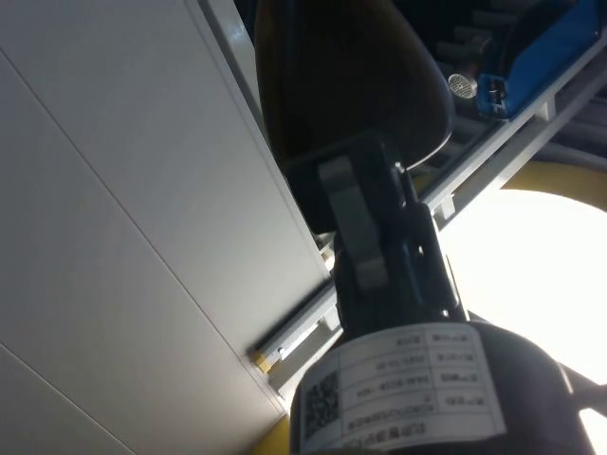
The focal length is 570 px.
The spot at 81,187 lies at roughly 1.33 meters from the camera.
Of the spot at 209,96 and the spot at 273,401, the more remote from the camera is the spot at 273,401.
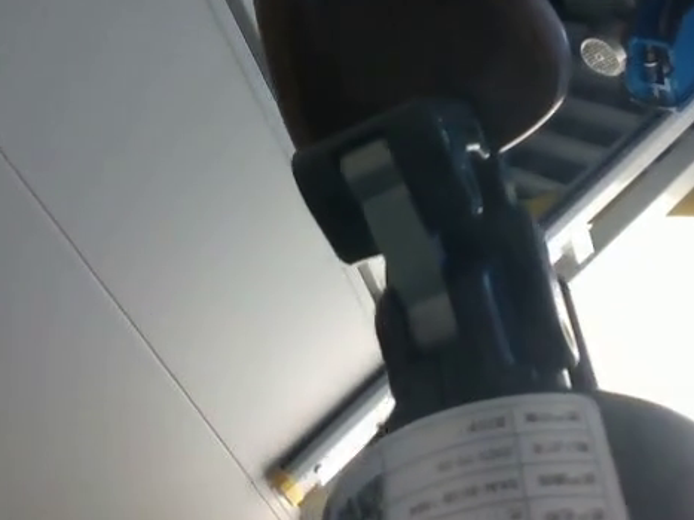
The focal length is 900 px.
The spot at 73,57 lies at roughly 1.31 meters from the camera.
Of the spot at 645,315 and the spot at 72,153, the more remote from the camera is the spot at 645,315.
